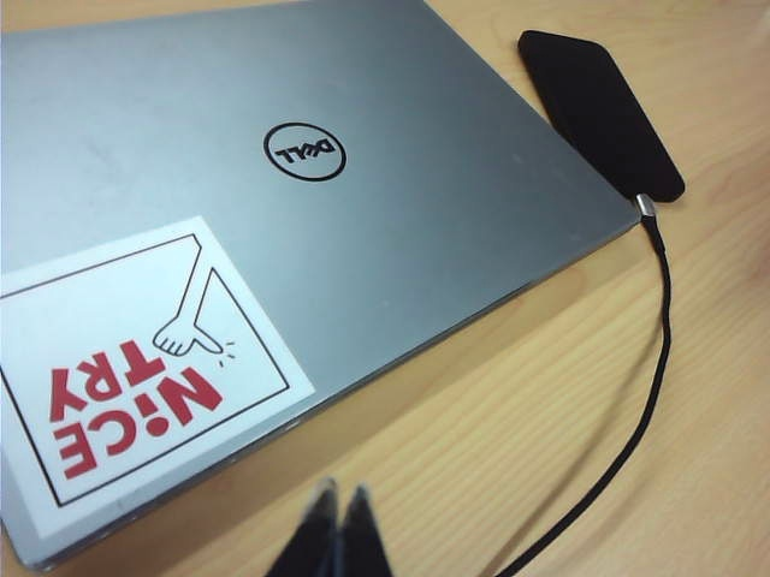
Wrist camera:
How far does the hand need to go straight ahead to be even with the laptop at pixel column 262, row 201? about 167 mm
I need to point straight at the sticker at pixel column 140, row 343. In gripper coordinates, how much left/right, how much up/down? 81 mm left, 30 mm down
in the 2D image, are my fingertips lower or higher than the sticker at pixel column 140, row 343 lower
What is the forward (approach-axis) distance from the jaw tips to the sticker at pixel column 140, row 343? about 93 mm
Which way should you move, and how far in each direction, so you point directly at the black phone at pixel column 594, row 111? 147 mm right, 2 mm up
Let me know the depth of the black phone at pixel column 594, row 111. about 388 mm
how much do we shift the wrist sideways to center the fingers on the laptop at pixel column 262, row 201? 51 mm left
